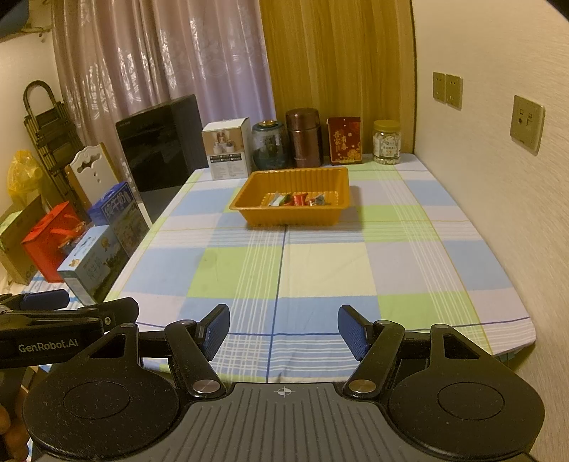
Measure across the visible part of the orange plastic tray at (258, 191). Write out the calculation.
Physical span ≈ 27.4 cm
Opposite edges: (235, 198), (349, 196)
Apparent span = √((349 − 235)² + (198 − 196)²) = 114 px
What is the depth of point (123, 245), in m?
1.01
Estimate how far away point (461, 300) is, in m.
0.39
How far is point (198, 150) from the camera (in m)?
1.17
